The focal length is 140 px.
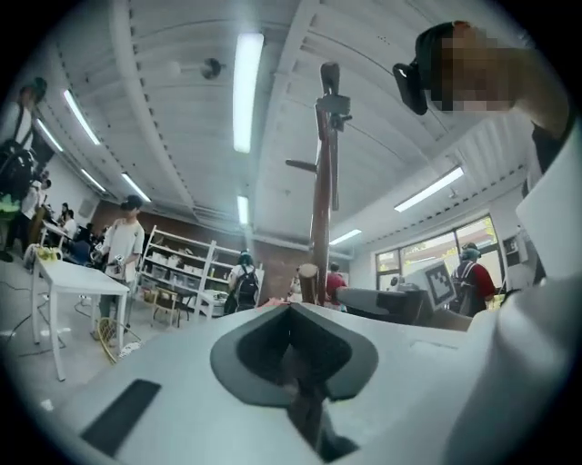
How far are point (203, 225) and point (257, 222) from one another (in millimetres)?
1797

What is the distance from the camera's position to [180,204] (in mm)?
3260

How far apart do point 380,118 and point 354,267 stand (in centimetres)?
484.2

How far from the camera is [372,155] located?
1593 mm

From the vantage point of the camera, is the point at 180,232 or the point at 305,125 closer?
the point at 305,125

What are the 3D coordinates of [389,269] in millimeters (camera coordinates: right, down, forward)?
(3103, 1140, 3719)

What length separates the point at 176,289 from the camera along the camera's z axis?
263.2cm

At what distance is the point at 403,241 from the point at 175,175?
5.956 metres

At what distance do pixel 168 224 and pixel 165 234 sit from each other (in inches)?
20.24

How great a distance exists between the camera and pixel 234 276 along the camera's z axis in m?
1.769

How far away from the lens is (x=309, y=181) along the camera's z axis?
2303 millimetres

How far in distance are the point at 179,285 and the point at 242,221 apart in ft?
7.720

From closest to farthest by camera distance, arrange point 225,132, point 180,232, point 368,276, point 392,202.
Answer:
point 225,132
point 392,202
point 180,232
point 368,276

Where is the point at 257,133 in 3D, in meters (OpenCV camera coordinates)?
(-0.443, -1.337, 1.565)

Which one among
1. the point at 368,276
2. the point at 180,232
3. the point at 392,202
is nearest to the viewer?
the point at 392,202

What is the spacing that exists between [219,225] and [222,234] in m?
0.303

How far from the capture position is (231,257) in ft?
12.796

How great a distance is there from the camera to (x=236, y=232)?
13.800ft

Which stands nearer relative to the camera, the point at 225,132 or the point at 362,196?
the point at 225,132

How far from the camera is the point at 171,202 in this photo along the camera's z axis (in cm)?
321.7

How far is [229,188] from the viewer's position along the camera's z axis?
9.156ft

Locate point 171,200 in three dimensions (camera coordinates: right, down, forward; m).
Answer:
(-3.455, -0.956, 3.178)

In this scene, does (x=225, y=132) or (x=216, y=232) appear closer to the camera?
(x=225, y=132)
